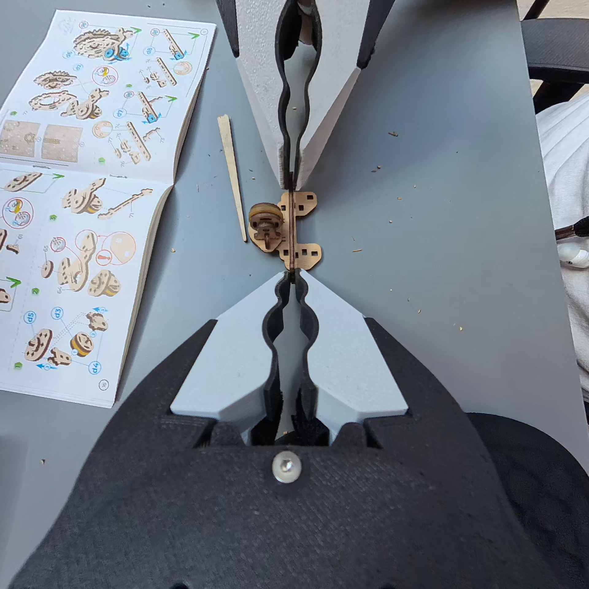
Q1. How far does the thin wooden strip at pixel <291, 229> lie from the point of view of this shot?
A1. 163 mm

Q2. How far into the scene is the loose wooden stick at pixel <232, 178>, counting from the camera?
A2. 178 mm

Q3. Do you think the round wooden hub at pixel <265, 220> or the open instruction booklet at pixel <79, 191> is closer to the camera?
A3. the round wooden hub

Q4. Say the depth of the point at <355, 259>.
A4. 168 mm

Q5. I want to know how far the point at <251, 135> is from the camera.
A5. 189 mm

Q6. Estimate the distance between the camera and the point at <334, 205>.
A6. 176 mm

Q7. Can you tell if the point at <114, 274> is more than 100 mm away from the camera?
A7. yes

